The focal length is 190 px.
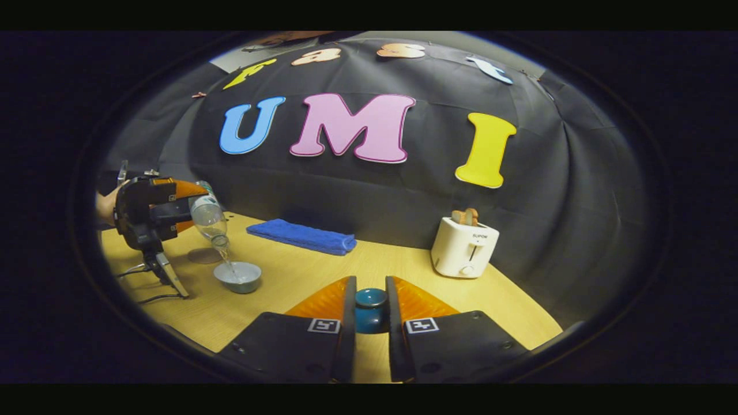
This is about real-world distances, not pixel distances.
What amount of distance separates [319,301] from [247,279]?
0.764 ft

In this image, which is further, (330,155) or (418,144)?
(330,155)

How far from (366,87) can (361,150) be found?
0.874ft

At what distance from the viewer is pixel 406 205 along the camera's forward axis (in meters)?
0.535

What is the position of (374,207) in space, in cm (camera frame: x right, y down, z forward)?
(1.2, -1.7, 55.4)

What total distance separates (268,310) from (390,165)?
19.00 inches

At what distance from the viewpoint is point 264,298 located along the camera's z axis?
22.3 cm

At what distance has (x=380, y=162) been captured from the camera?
511mm

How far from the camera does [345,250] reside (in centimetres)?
48.3

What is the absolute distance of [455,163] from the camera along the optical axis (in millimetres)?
472

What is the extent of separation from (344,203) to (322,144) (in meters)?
0.223

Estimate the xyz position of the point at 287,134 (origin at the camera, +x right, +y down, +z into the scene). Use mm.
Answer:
(-283, -302, 535)

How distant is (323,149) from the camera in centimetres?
52.6

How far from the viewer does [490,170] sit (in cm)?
44.8

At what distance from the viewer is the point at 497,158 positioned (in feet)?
1.426

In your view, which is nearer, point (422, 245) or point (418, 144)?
point (418, 144)
